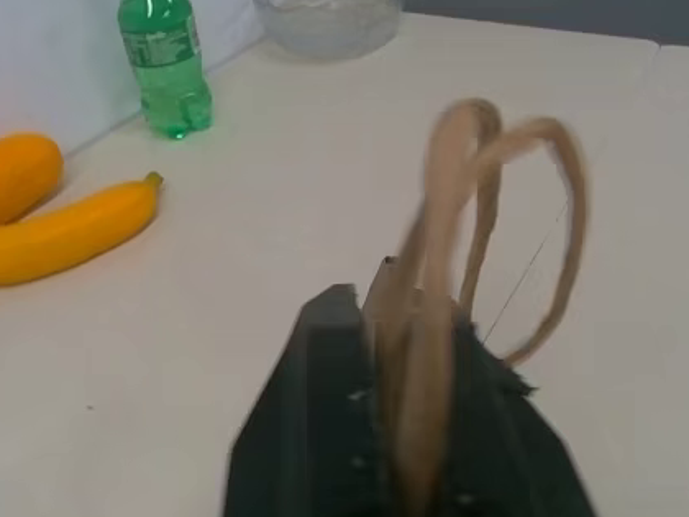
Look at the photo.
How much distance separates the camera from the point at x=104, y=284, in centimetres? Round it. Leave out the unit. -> 42
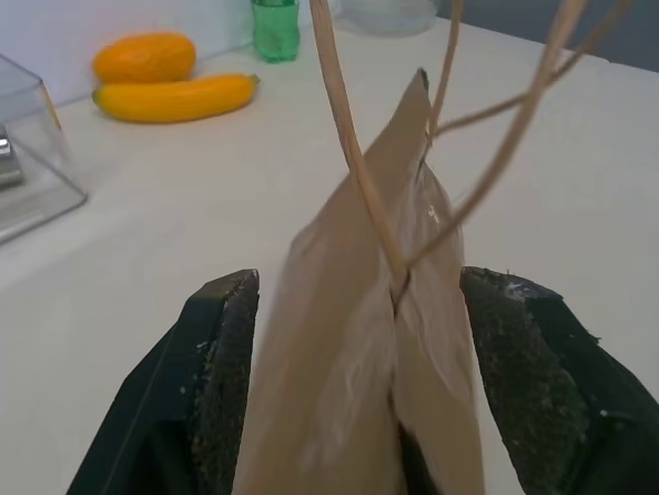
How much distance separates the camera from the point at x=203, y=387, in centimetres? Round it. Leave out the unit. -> 6
